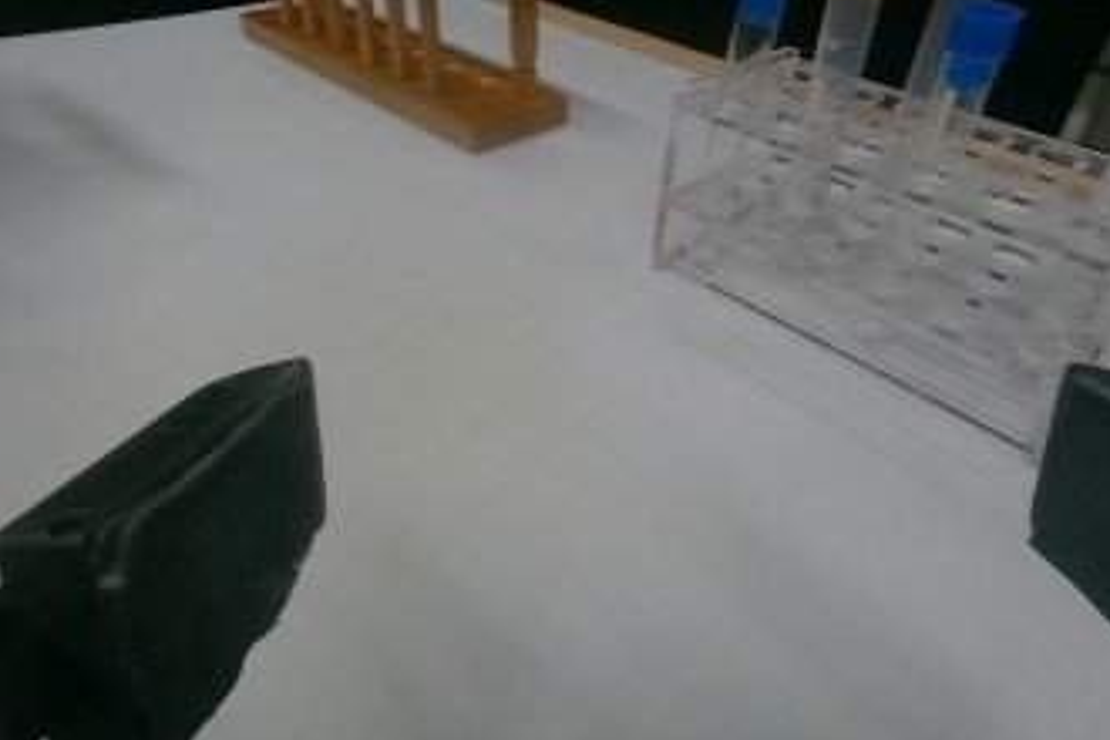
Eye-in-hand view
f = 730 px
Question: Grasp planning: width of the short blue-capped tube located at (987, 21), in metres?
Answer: Roughly 0.015 metres.

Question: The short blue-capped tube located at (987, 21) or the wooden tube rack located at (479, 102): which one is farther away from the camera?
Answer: Probably the wooden tube rack.

